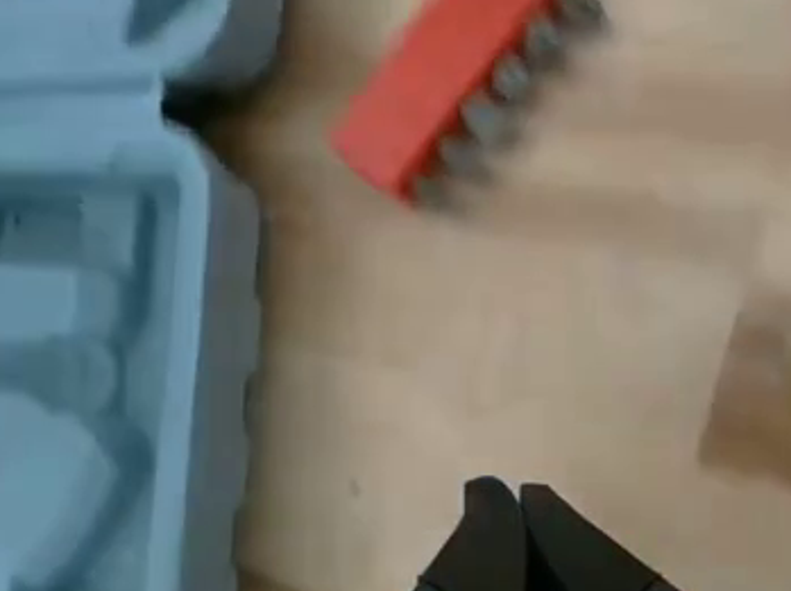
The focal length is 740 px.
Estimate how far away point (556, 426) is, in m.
0.128
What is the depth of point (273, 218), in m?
0.149
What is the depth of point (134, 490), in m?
0.156
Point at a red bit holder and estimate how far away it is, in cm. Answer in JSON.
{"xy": [470, 89], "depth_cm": 12.6}
